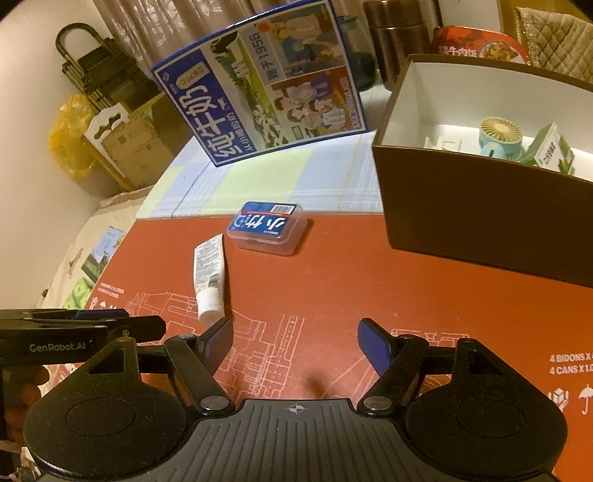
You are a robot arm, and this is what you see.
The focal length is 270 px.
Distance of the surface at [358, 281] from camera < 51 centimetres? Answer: Yes.
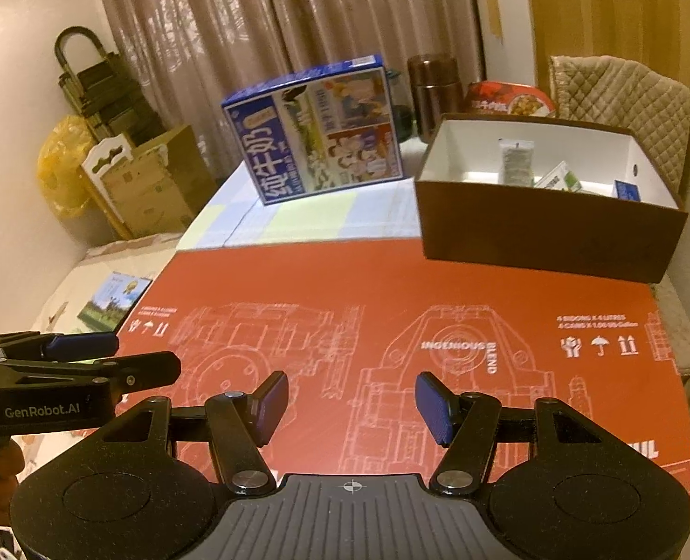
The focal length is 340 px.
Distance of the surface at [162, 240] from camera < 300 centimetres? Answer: Yes.
